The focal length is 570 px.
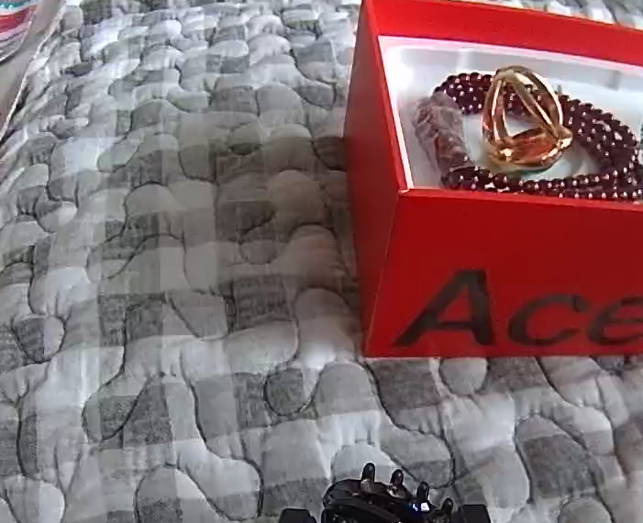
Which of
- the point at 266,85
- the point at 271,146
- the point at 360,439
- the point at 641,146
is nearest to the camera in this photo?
the point at 360,439

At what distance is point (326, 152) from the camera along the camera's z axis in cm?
23.1

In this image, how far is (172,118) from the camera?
0.240 m

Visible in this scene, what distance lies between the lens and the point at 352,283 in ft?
0.632

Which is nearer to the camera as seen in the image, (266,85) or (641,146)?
(641,146)

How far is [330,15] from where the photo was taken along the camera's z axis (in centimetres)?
30.9

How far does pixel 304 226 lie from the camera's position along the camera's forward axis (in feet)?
0.677

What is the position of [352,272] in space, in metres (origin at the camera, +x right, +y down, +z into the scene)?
(0.009, 0.003, 0.195)

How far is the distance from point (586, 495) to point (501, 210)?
0.246ft

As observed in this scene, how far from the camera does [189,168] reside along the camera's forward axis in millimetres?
221

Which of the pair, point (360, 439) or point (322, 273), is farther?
point (322, 273)

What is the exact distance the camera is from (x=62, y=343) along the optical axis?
172 mm

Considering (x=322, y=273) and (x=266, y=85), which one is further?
(x=266, y=85)

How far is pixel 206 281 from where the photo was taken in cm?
18.8

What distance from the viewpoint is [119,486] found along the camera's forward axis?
0.144m

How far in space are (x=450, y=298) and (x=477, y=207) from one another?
29mm

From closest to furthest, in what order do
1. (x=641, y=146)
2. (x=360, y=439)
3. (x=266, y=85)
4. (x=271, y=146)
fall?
(x=360, y=439) < (x=641, y=146) < (x=271, y=146) < (x=266, y=85)

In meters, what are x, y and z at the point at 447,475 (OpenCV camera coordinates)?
(0.029, 0.050, 0.152)

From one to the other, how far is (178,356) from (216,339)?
0.037 feet

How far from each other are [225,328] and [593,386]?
0.101 metres

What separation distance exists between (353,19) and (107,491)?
241 millimetres

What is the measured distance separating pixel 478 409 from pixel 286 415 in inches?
1.91

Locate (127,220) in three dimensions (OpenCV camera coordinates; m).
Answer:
(-0.060, -0.013, 0.203)
